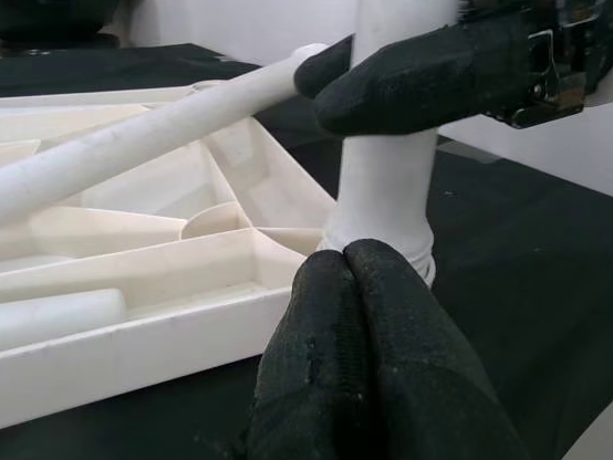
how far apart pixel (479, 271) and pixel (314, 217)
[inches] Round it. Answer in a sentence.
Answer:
Measured in 3D, the distance from pixel (479, 271) to pixel (314, 217) is 5 in.
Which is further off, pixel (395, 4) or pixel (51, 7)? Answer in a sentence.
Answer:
Comparing pixel (51, 7) and pixel (395, 4), the more distant object is pixel (51, 7).
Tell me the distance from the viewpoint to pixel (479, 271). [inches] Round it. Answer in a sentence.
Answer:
Seen from the camera, pixel (479, 271) lies at a depth of 11 in.
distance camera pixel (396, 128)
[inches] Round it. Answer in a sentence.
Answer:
In this image, the depth of pixel (396, 128) is roughly 5 in.
